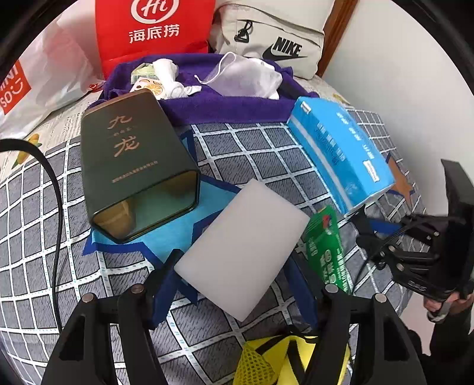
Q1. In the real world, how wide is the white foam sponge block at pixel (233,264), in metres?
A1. Around 0.049 metres across.

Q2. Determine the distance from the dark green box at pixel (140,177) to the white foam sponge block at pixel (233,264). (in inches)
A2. Approximately 2.9 inches.

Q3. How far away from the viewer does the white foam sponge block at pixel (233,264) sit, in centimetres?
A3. It's roughly 9.9 centimetres from the lens.

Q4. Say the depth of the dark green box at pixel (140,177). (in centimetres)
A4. Around 9.6 centimetres.

